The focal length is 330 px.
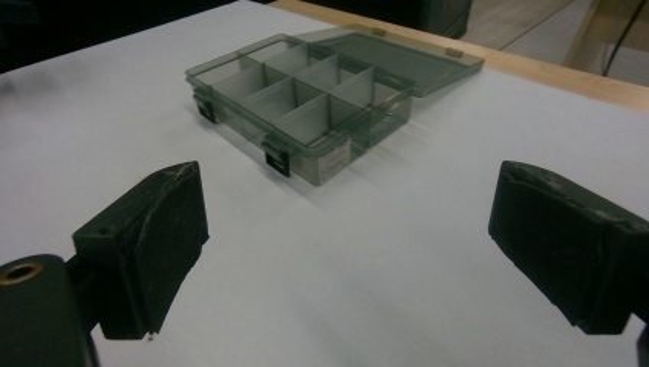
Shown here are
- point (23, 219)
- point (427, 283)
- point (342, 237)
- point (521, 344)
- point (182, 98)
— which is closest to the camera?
point (521, 344)

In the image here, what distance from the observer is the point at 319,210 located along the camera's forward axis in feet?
0.807

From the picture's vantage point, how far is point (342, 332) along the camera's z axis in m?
0.182

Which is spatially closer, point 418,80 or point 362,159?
point 362,159

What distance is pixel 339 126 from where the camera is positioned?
304 millimetres

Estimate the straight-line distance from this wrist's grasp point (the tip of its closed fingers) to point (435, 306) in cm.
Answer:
11.3

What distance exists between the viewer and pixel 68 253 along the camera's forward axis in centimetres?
23.5

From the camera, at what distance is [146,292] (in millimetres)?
67

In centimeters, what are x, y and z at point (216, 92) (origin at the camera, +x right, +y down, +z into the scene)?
(-9.8, -8.3, 30.3)

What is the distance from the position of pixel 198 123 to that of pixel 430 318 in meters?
0.283

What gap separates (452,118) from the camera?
319mm

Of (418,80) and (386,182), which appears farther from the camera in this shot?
(418,80)

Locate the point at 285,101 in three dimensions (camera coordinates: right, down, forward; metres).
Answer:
(-0.037, -0.079, 0.322)

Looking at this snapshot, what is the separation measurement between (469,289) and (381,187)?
0.320 feet

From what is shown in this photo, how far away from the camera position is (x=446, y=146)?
0.950ft

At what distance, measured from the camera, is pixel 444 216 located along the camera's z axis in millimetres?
234

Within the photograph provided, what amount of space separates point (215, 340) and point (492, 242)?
0.179 meters

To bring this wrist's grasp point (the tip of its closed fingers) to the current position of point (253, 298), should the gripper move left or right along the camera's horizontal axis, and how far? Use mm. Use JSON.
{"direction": "left", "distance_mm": 51}

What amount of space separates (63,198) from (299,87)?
22.5 centimetres

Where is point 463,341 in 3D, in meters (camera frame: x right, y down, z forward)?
(0.073, 0.083, 0.173)

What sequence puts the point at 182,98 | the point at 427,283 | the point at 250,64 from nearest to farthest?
the point at 427,283 → the point at 250,64 → the point at 182,98

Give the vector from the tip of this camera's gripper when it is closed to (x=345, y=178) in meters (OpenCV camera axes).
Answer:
(0.008, -0.011, 0.158)

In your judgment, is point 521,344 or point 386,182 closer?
point 521,344

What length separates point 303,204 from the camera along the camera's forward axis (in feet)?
0.827

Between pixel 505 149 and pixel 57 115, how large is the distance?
18.62 inches

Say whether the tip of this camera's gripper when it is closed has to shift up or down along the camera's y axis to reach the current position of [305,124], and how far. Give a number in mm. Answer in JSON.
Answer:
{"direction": "up", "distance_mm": 57}
